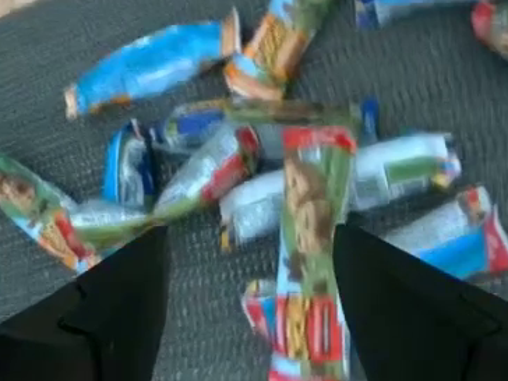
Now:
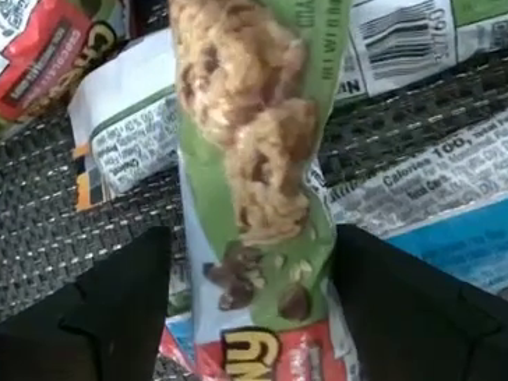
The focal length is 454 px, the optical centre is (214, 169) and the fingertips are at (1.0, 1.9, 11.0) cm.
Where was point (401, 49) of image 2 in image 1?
[369, 191]
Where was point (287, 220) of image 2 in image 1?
[317, 246]
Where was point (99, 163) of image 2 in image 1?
[235, 226]
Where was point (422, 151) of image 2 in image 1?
[383, 234]
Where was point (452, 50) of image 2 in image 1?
[389, 193]
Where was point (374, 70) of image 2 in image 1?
[360, 198]
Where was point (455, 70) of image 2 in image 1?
[394, 203]
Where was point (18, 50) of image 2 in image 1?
[217, 173]
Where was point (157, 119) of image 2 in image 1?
[265, 208]
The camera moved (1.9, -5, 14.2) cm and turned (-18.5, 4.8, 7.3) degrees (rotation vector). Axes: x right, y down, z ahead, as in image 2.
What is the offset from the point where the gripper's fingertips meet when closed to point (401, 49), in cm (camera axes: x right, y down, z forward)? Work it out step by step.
Match in image 1: (369, 191)
Lens distortion: small
Without the rotation = (369, 191) rotated by (18.5, -4.8, -7.3) degrees = (325, 25)
Disparity in x = 325 - 401 = -76 px
Pixels from centre = 325 - 214 = 111 px
Depth = (focal length · move right - pixels from centre · move ahead) / disparity = (454 · 1.9 - 111 · 14.2) / (-76) = (862.6 - 1576.2) / (-76) = -713.6 / (-76) = 9.4 cm
Right of the camera = (x - centre x) · depth / focal length = (401 - 214) · 9.4 / 454 = 3.9 cm
Down from the camera = (y - centre y) · depth / focal length = (49 - 169) · 9.4 / 454 = -2.5 cm
Offset = (right, down, depth) - fingertips = (3.9, -2.5, 9.4) - (1.0, 1.9, 11.0) = (2.9, -4.4, -1.6) cm
Would the fingertips close on that exact spot? no
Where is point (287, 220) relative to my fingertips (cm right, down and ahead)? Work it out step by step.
Match in image 1: (317, 246)
Lens distortion: small
Without the rotation = (317, 246) rotated by (18.5, -4.8, -7.3) degrees = (277, 87)
Disparity in y = 87 - 220 = -133 px
Pixels from centre = 87 - 169 = -82 px
Depth = (focal length · move down - pixels from centre · move ahead) / disparity = (454 · (-5) - (-82) · 14.2) / (-133) = (-2270 - (-1164.4)) / (-133) = -1105.6 / (-133) = 8.3 cm
Right of the camera = (x - centre x) · depth / focal length = (287 - 214) · 8.3 / 454 = 1.3 cm
Down from the camera = (y - centre y) · depth / focal length = (220 - 169) · 8.3 / 454 = 0.9 cm
Offset = (right, down, depth) - fingertips = (1.3, 0.9, 8.3) - (1.0, 1.9, 11.0) = (0.3, -1.0, -2.7) cm
Would the fingertips close on that exact spot? maybe
